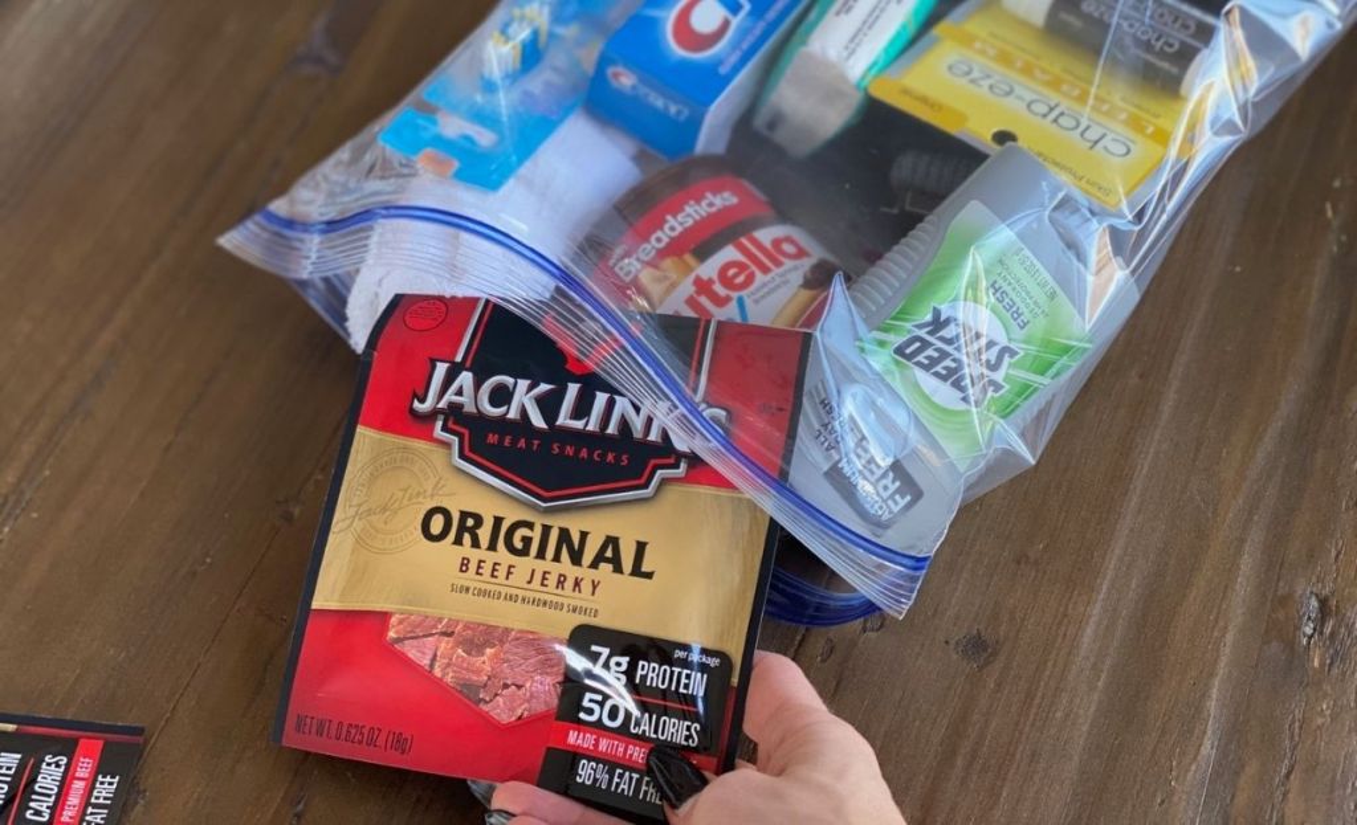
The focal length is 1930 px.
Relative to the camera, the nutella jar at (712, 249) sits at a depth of 53.5 cm.
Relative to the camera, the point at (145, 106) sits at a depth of 59.6 cm.
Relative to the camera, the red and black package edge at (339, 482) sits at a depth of 50.7 cm.
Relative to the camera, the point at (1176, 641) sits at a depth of 52.0 cm.
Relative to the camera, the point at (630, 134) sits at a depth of 57.0 cm.
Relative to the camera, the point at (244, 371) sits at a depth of 55.8 cm.
